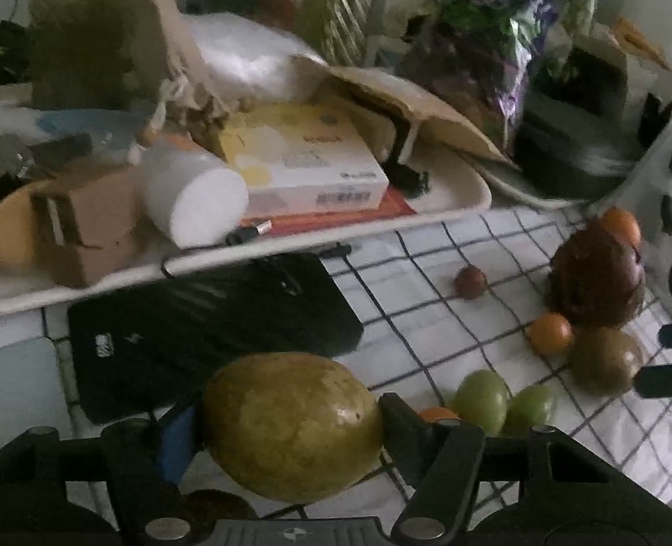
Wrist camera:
Operator: Is the camera more than 500 millimetres away from the point at 625,366? Answer yes or no.
Robot: no
Operator: Please compute the straight-line distance between the point at 57,366 and the point at 43,263. Answer in a sentence.
Robot: The direct distance between the point at 57,366 and the point at 43,263 works out to 56 millimetres.
Operator: Which is farther away in this picture, the point at 43,263 or the point at 371,460? Answer in a sentence.
Robot: Between the point at 43,263 and the point at 371,460, the object deeper in the scene is the point at 43,263.
Operator: What is the depth value of the point at 191,144? Answer in a sentence.
Robot: The camera sees the point at 191,144 at a depth of 230 millimetres.
